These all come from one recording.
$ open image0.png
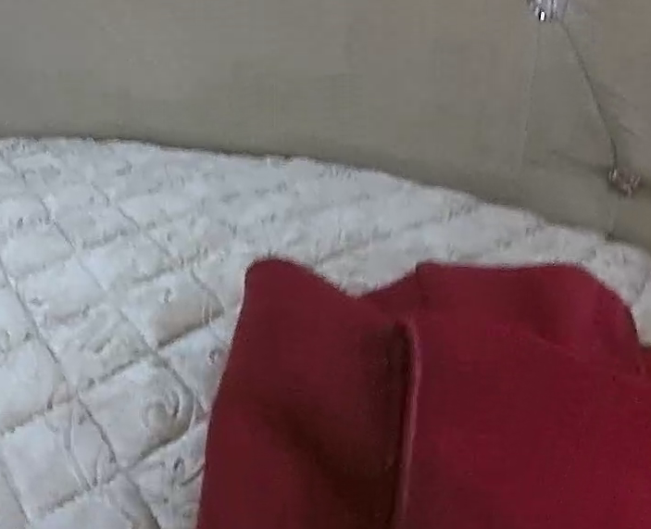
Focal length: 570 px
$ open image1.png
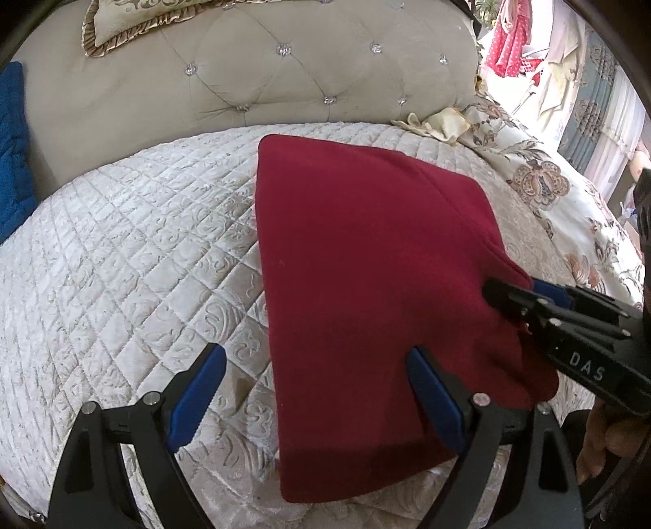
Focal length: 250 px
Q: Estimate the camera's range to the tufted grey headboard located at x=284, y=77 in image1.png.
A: Approximately 31.0 cm.
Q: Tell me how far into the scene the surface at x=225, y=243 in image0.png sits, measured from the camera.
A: 24.3 cm from the camera.
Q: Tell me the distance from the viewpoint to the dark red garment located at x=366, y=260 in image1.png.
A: The camera is 13.3 cm from the dark red garment located at x=366, y=260 in image1.png.
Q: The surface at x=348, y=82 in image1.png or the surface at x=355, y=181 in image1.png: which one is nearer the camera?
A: I'd say the surface at x=355, y=181 in image1.png.
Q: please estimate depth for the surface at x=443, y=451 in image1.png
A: The camera is 8.5 cm from the surface at x=443, y=451 in image1.png.
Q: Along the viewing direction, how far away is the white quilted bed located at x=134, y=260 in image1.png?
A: Estimated at 18.8 cm.
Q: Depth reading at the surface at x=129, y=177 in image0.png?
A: The camera is 29.1 cm from the surface at x=129, y=177 in image0.png.
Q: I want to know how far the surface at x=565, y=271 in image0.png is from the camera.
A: The camera is 20.3 cm from the surface at x=565, y=271 in image0.png.
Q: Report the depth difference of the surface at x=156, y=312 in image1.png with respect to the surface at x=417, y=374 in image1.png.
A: Around 6.6 cm deeper.
